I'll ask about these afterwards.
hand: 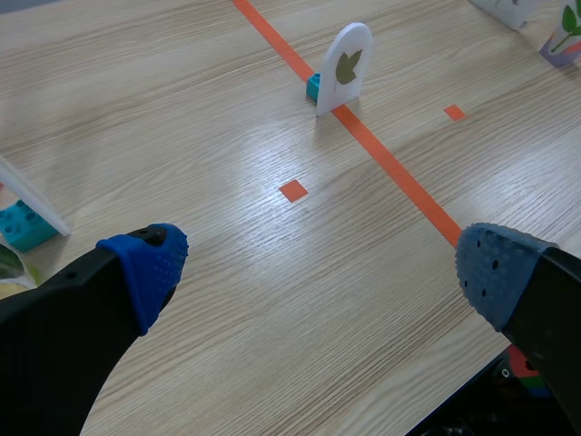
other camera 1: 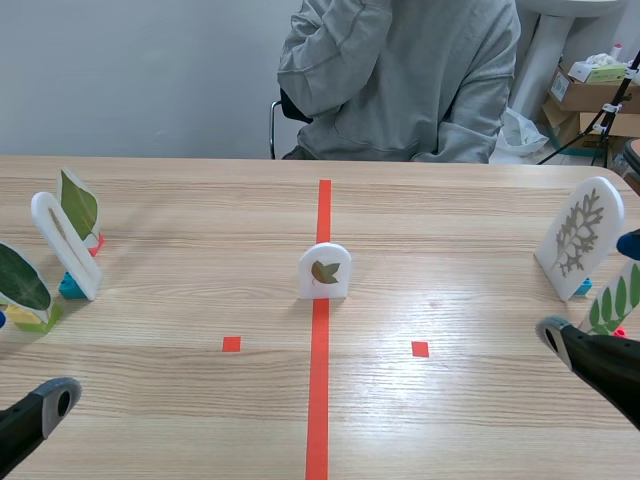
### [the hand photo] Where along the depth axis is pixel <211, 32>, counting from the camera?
approximately 17.1 in

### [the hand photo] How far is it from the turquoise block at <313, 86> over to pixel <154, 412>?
approximately 12.9 in

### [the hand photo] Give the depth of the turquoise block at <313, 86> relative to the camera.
approximately 14.9 in

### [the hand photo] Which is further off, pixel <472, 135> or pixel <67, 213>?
pixel <472, 135>

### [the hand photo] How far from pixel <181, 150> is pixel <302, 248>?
approximately 6.1 in

